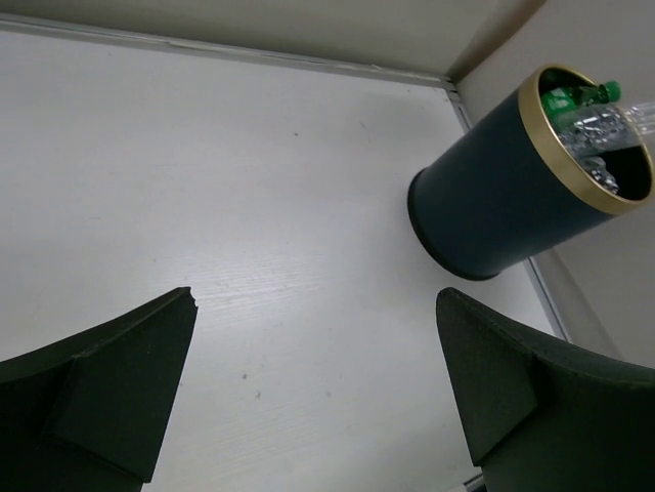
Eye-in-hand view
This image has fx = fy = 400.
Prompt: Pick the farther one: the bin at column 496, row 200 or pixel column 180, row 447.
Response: bin at column 496, row 200

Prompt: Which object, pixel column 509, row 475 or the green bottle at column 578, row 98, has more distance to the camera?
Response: green bottle at column 578, row 98

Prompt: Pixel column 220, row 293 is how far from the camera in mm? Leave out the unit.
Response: 491

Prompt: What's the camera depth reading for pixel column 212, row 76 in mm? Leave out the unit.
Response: 619

